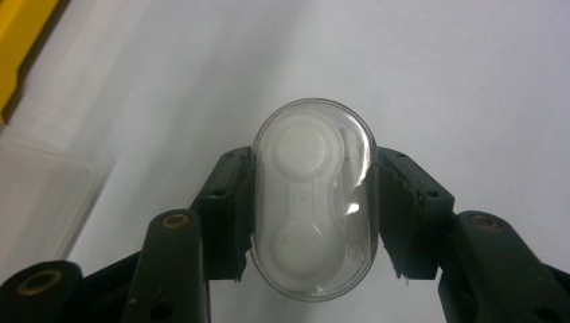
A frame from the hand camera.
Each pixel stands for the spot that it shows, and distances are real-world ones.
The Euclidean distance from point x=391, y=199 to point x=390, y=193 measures 0.2cm.
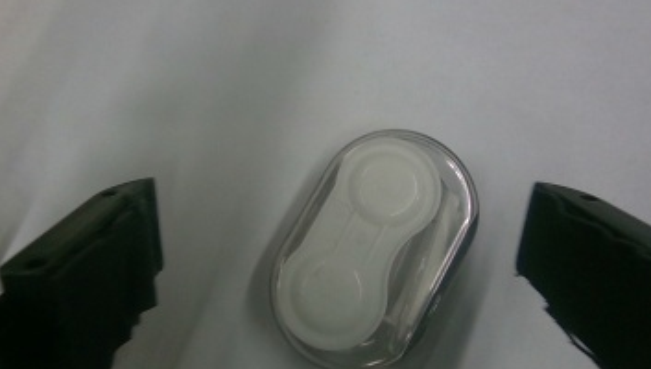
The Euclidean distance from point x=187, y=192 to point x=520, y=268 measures 9.2cm.
